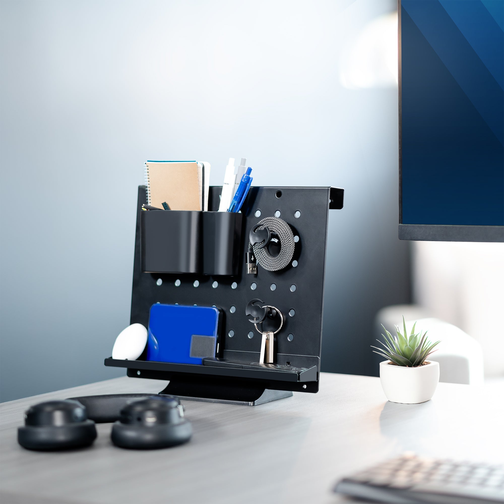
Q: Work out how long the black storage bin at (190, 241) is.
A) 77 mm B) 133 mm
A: B) 133 mm
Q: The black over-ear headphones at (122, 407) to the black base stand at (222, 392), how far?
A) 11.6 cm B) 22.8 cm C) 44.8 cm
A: B) 22.8 cm
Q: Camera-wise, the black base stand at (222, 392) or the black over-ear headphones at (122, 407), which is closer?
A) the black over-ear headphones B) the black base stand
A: A) the black over-ear headphones
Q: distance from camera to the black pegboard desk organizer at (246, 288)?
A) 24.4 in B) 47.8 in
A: B) 47.8 in
